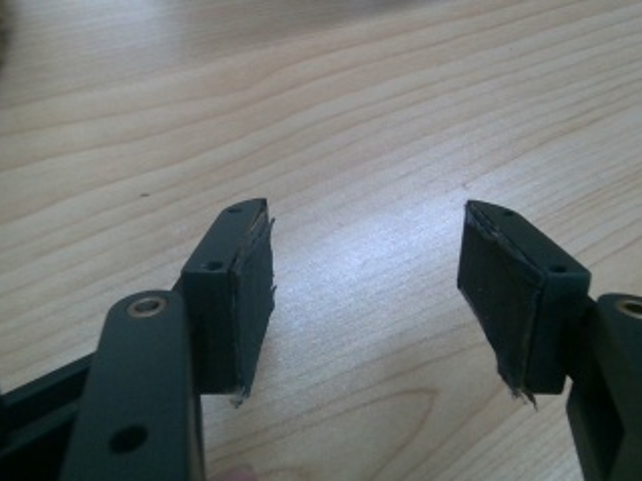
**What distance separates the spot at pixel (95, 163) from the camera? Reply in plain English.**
The spot at pixel (95, 163) is at a depth of 5.5 inches.

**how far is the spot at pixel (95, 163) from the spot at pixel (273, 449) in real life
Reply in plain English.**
Between the spot at pixel (273, 449) and the spot at pixel (95, 163), the distance is 4.0 inches.

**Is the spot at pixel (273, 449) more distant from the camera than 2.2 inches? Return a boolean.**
True

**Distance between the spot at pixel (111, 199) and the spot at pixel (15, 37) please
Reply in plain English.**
From the spot at pixel (111, 199) to the spot at pixel (15, 37) it is 3.2 inches.

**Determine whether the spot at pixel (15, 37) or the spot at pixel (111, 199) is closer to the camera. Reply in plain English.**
Out of the spot at pixel (15, 37) and the spot at pixel (111, 199), closest to the camera is the spot at pixel (111, 199).

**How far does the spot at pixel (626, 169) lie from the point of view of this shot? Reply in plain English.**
Measured from the camera, the spot at pixel (626, 169) is 6.6 inches away.

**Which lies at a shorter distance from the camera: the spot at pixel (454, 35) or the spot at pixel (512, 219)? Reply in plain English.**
Between the spot at pixel (454, 35) and the spot at pixel (512, 219), the one that comes first in depth is the spot at pixel (512, 219).

